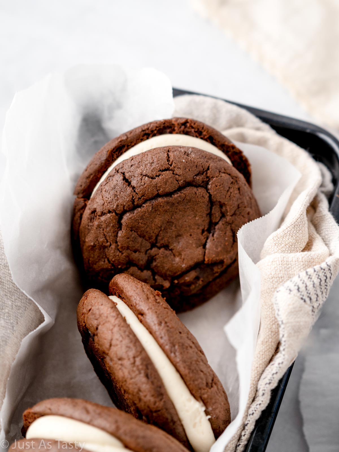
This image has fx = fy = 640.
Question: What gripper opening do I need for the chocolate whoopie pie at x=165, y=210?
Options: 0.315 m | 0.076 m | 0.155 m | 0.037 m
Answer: 0.076 m

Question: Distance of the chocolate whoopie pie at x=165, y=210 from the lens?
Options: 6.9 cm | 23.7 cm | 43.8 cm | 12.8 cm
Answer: 23.7 cm

